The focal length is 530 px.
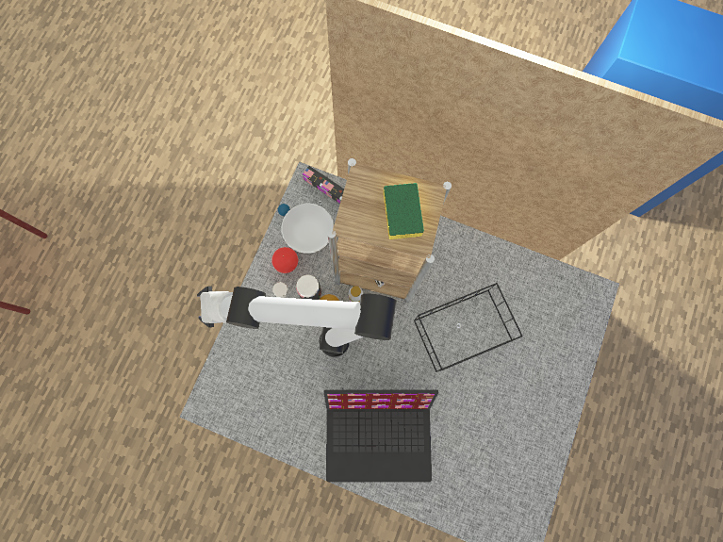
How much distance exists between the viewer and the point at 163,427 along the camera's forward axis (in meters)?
2.408

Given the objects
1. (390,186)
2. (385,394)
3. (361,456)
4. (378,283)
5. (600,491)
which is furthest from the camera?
(600,491)

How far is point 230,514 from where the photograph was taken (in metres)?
2.327

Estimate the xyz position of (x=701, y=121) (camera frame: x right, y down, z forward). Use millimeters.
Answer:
(839, -370, 1312)

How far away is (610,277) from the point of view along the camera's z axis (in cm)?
260.6

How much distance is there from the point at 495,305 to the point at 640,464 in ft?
4.506

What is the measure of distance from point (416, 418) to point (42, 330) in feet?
6.343

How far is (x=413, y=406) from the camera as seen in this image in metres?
1.522

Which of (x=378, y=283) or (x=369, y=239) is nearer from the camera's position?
(x=369, y=239)

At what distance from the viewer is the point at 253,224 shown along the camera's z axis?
2.642 m

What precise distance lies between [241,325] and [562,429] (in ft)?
3.348

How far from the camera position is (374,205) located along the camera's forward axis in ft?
3.889

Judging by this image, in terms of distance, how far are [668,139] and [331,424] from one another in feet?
3.987

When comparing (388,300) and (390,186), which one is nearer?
(388,300)

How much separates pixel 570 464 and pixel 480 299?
122.8 cm

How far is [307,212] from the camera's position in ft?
5.537

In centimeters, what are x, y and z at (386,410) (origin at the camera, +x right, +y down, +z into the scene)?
(7.5, 40.9, 155.4)

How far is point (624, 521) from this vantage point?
2346 mm

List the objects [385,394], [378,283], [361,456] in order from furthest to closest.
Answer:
1. [378,283]
2. [361,456]
3. [385,394]

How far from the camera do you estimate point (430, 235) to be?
1171 millimetres

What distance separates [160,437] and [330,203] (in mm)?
1442

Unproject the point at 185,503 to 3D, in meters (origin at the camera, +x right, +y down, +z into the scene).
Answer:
(-0.779, 1.029, 2.334)

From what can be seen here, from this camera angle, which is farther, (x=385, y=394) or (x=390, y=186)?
(x=385, y=394)
